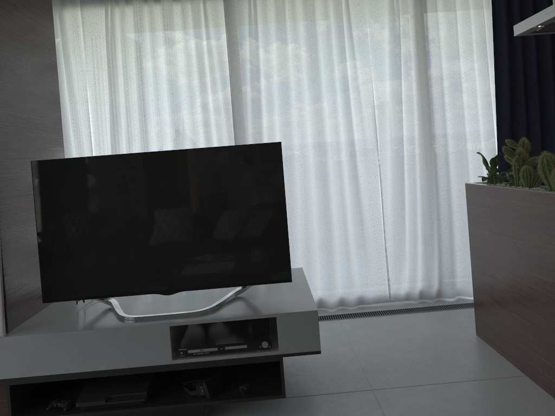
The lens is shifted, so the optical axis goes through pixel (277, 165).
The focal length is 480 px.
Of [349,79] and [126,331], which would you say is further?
[349,79]

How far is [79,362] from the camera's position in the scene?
2.15 meters

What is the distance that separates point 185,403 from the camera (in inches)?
85.8

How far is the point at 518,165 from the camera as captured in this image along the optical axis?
8.09ft

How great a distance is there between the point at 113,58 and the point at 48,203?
5.39 feet

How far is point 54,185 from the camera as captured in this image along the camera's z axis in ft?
7.70

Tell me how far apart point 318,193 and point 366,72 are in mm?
1007

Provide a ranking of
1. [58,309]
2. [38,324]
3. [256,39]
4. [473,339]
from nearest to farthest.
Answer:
[38,324] → [58,309] → [473,339] → [256,39]

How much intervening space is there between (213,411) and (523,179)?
1923mm

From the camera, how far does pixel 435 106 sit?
376 cm

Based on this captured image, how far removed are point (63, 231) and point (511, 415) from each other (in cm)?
224

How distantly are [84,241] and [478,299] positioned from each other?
2.31 metres

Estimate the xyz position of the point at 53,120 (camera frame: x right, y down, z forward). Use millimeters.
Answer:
(-1337, -268, 2864)

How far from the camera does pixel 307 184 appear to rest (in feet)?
12.2

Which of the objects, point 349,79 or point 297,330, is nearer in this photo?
point 297,330

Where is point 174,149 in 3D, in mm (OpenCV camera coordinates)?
(-800, -125, 3708)

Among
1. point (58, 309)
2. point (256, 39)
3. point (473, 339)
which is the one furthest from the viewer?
point (256, 39)

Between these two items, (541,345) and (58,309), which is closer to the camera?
(541,345)

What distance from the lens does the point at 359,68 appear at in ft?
12.3

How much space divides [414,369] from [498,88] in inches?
88.1

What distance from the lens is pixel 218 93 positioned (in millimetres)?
3727

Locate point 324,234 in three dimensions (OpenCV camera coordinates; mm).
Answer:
(363, 535, 3710)

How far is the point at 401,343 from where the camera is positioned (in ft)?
9.78
